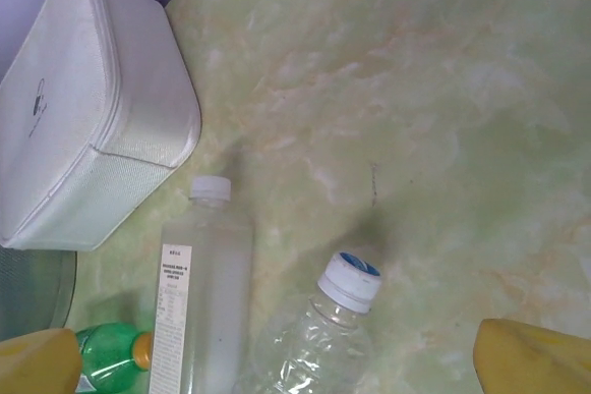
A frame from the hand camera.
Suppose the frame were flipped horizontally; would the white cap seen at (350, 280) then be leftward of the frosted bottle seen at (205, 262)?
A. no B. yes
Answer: B
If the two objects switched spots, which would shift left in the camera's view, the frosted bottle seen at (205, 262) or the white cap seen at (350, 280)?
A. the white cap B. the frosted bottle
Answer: A
